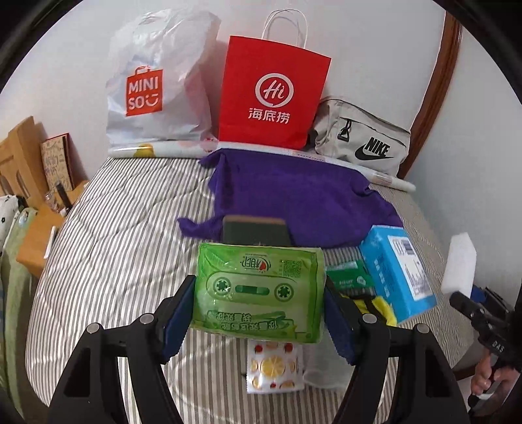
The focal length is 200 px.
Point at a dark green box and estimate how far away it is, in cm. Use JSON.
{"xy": [256, 230], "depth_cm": 22.5}
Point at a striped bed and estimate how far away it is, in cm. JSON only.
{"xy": [108, 261], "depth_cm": 22.0}
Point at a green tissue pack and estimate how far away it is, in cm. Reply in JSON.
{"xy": [259, 290], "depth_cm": 9.8}
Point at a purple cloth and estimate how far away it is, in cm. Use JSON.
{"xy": [303, 195], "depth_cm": 37.8}
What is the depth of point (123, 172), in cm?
33.9
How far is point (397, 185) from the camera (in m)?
0.503
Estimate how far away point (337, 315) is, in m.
0.079
